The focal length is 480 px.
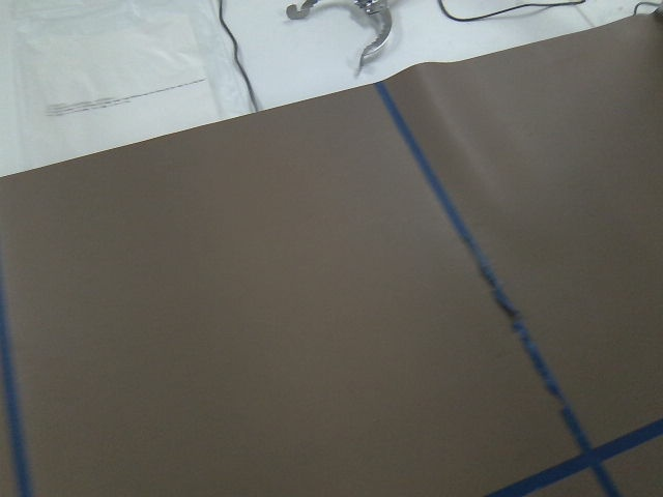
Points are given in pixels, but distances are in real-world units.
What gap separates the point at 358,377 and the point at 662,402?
247 mm

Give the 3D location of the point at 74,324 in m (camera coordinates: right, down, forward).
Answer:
(-0.204, 0.058, 0.381)

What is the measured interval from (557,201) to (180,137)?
372 millimetres

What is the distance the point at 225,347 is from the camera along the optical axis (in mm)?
382

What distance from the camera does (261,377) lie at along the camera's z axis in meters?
0.374

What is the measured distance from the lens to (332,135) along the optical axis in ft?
1.583

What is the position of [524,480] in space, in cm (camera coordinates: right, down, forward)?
(14.2, 16.9, 35.4)

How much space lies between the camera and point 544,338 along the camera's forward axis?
0.404 meters

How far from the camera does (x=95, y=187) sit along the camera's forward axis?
43.6cm

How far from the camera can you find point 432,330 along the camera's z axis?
1.314 feet

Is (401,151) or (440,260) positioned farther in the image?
(401,151)

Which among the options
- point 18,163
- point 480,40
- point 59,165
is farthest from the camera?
point 480,40

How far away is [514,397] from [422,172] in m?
0.220

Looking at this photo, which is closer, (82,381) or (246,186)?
(82,381)

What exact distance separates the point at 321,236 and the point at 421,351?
13.2 centimetres

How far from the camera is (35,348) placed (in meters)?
0.371

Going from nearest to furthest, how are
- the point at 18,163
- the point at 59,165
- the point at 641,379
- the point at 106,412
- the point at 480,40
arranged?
the point at 106,412, the point at 641,379, the point at 59,165, the point at 18,163, the point at 480,40

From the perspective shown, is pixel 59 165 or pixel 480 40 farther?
pixel 480 40

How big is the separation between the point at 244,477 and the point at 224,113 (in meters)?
0.396

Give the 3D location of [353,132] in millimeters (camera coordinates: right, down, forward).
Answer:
(22, -121, 487)

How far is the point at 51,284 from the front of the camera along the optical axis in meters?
0.394

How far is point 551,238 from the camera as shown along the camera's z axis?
44.8cm

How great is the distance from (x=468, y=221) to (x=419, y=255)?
0.204 feet
